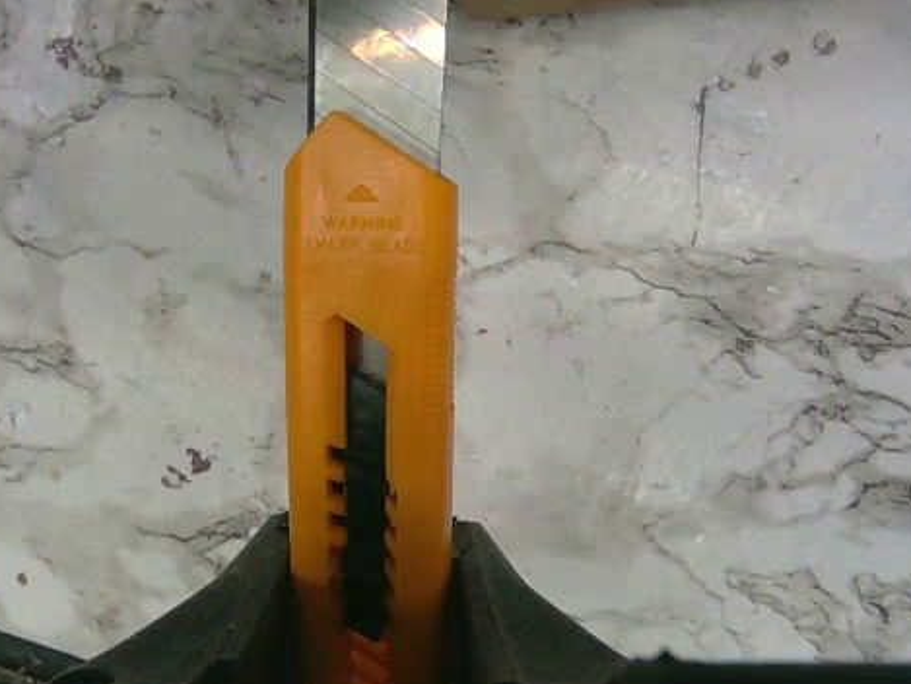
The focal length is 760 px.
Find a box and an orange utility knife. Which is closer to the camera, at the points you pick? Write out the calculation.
Box: at (511, 4), depth: about 21.4 cm
Orange utility knife: at (368, 201), depth: about 9.6 cm
Comparison: 9.6 < 21.4
Closer: orange utility knife
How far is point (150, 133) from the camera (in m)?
0.237
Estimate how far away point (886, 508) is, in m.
0.244
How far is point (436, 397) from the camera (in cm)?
10.1
